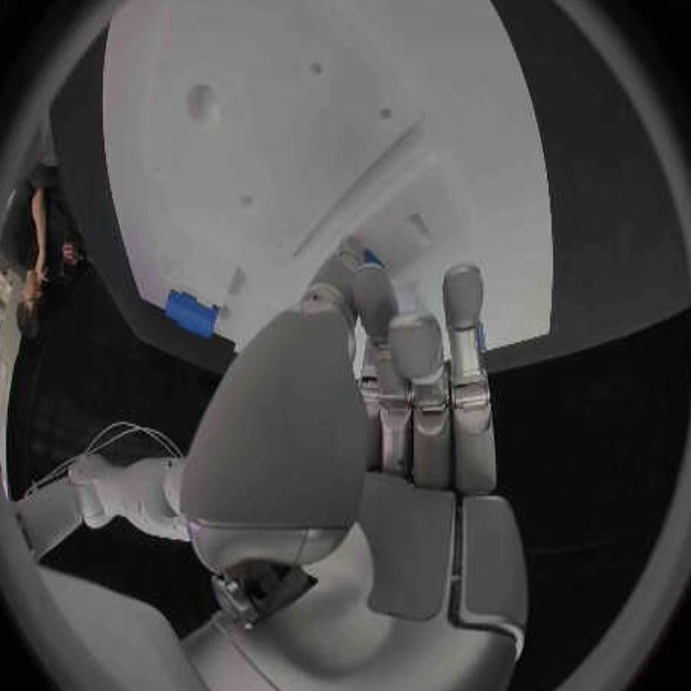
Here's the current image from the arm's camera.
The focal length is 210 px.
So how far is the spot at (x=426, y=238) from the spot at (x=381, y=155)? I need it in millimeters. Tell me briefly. 50 millimetres
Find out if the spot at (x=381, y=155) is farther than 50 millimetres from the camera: yes
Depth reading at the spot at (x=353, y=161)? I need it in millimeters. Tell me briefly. About 78 millimetres.
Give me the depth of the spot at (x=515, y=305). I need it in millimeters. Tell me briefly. Roughly 148 millimetres from the viewpoint.
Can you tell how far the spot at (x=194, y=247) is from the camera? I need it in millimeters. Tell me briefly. Approximately 128 millimetres.
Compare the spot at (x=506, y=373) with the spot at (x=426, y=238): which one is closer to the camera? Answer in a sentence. It's the spot at (x=426, y=238).
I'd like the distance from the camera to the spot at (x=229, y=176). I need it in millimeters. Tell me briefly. Roughly 85 millimetres.
